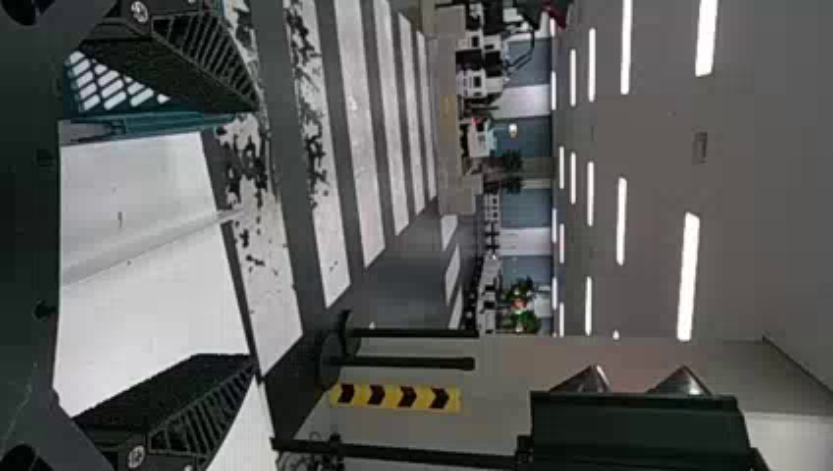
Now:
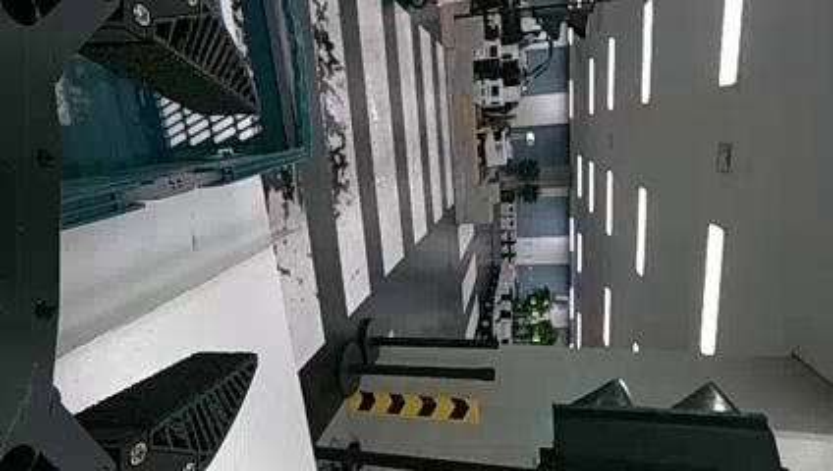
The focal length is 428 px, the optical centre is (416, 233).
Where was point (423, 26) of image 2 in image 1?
[403, 15]
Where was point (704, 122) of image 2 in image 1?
[681, 112]
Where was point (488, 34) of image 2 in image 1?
[470, 24]
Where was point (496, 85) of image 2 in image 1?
[478, 76]
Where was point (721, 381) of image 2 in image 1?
[694, 365]
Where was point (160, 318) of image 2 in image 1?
[81, 300]
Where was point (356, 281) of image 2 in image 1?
[335, 273]
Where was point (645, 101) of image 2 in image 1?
[625, 92]
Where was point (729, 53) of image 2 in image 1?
[705, 46]
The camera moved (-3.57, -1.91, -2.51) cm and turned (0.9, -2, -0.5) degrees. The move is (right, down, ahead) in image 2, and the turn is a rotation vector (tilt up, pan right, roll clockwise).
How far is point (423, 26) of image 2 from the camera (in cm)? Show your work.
Same point in image 1: (403, 15)
Lens distortion: small
Corrected for the turn = (403, 15) rotated by (-0.9, 2, 0.5) degrees = (420, 23)
Parallax in x = 420 - 423 = -3 px, too small to triangulate
Estimated depth ~ 478.8 cm
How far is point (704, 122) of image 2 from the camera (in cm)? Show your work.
Same point in image 1: (681, 112)
Lens distortion: small
Corrected for the turn = (681, 112) rotated by (-0.9, 2, 0.5) degrees = (702, 119)
Parallax in y = 119 - 122 = -3 px, too small to triangulate
Estimated depth ~ 386.6 cm
